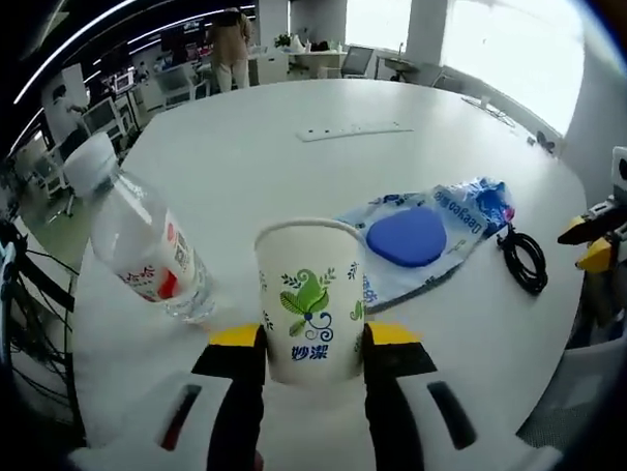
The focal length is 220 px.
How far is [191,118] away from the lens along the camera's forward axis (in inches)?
20.46

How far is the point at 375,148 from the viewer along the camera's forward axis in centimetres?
37.6

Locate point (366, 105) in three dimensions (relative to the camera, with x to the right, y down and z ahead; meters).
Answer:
(0.159, -0.389, 0.556)

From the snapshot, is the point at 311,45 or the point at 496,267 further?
the point at 311,45

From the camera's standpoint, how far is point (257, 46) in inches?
116.37

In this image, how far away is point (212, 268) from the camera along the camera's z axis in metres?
0.22

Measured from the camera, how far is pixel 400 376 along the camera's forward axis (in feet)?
0.21

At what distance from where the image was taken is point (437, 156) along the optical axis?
37.5 centimetres

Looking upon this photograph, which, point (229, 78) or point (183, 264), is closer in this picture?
point (183, 264)

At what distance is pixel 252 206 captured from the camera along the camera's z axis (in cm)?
27.5

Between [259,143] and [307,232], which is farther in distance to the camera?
[259,143]

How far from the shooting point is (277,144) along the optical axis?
380 millimetres

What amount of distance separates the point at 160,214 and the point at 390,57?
3.60 m

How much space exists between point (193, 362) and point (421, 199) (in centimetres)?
33.2

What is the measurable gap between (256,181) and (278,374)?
0.27 m

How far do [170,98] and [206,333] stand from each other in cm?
279.3

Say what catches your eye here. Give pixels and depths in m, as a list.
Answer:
- white paper cup (310, 299): 0.091 m

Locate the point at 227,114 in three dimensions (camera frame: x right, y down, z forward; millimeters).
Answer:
(-243, -337, 509)
